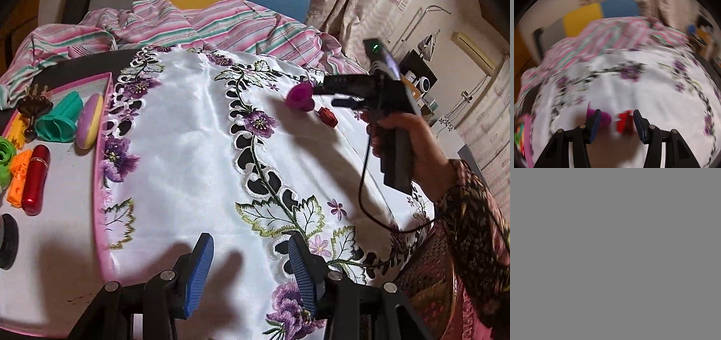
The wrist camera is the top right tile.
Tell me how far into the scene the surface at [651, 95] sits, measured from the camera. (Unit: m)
0.168

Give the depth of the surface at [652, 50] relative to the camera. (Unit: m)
0.280

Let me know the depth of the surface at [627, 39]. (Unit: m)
0.342

